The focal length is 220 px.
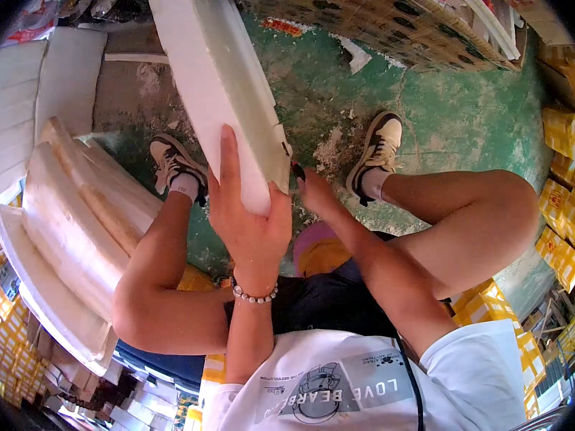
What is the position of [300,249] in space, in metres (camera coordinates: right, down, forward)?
(0.043, 0.118, 0.760)

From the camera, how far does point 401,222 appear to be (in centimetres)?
73.5

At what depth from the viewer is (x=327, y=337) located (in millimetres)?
330

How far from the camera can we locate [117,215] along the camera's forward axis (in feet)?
1.436

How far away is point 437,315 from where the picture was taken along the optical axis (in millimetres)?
234

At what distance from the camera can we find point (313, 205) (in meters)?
0.478

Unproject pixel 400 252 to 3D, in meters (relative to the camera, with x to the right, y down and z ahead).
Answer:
(0.194, 0.063, 0.338)

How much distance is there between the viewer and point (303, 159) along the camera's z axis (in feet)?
2.135

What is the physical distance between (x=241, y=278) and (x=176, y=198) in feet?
1.151

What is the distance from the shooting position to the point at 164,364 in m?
0.841

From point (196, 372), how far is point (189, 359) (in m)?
0.112

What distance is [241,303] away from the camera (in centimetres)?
28.6

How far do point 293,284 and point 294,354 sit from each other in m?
0.174

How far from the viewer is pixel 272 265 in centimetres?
25.5

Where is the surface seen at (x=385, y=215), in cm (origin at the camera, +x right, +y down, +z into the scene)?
(34.4, 0.0, 72.0)

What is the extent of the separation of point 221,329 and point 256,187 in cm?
30.0

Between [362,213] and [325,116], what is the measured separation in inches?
13.52

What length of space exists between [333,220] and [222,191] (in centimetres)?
27.0
